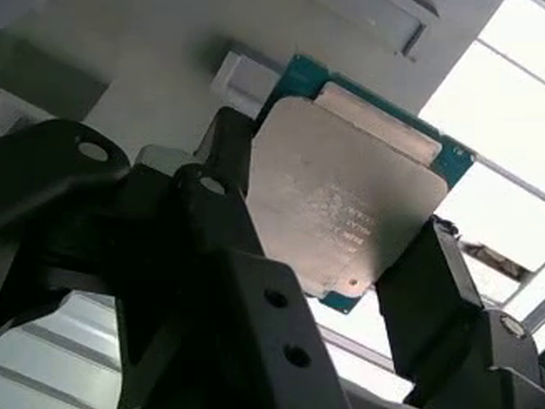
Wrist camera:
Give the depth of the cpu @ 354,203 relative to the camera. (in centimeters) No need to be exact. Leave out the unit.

14

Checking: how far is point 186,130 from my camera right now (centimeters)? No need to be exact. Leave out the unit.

27

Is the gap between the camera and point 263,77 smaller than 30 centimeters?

Yes.

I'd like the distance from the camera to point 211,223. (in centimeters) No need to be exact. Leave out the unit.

10

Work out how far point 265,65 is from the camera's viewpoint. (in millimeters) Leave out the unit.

241

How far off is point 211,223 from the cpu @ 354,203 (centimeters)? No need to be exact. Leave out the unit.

5

